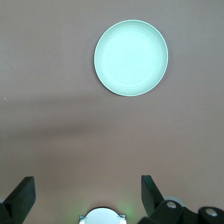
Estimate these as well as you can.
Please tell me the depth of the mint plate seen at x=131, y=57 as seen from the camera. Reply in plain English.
The estimated depth of the mint plate seen at x=131, y=57 from the camera is 0.571 m.
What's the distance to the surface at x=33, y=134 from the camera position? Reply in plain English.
Along the camera's viewing axis, the surface at x=33, y=134 is 0.622 m out.
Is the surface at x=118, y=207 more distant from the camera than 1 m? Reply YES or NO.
NO.
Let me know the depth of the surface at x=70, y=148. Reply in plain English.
The z-distance from the camera to the surface at x=70, y=148 is 0.641 m.
